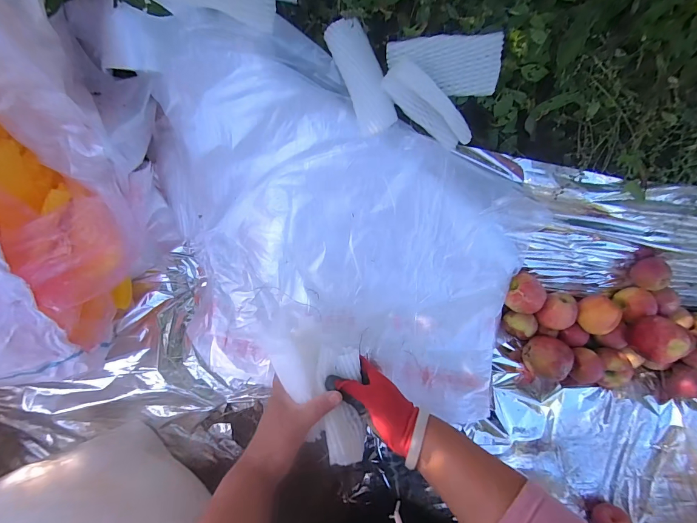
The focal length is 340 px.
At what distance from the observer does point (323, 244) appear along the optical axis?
2.054 feet

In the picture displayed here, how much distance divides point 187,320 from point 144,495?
11.16 inches

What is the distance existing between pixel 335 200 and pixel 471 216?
241 millimetres

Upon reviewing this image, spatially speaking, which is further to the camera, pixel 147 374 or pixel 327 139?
pixel 147 374

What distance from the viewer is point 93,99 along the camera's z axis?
0.491 m

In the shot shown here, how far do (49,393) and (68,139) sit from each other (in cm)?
47.7

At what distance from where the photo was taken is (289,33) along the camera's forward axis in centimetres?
46.0

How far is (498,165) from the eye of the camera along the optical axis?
1.730 feet

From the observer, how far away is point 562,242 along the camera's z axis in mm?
611

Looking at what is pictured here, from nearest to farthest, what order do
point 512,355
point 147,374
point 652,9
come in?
point 652,9
point 147,374
point 512,355

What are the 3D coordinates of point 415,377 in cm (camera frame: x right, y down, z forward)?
(12.4, 21.3, 62.4)

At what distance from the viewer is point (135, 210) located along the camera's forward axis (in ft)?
1.792

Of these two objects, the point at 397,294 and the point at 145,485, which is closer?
the point at 145,485

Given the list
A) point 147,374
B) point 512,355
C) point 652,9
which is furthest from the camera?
point 512,355

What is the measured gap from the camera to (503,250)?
0.614 metres

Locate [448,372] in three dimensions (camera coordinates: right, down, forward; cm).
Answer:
(18.6, 20.5, 62.7)

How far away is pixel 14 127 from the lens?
0.404 m

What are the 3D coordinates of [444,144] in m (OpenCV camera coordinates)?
(0.148, -0.181, 0.522)

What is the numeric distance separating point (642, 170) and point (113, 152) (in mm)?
770

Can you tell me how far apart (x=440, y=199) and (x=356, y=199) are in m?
0.146

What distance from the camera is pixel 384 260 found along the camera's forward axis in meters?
0.633

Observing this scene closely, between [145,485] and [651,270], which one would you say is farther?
[651,270]

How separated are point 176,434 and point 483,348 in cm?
58.2
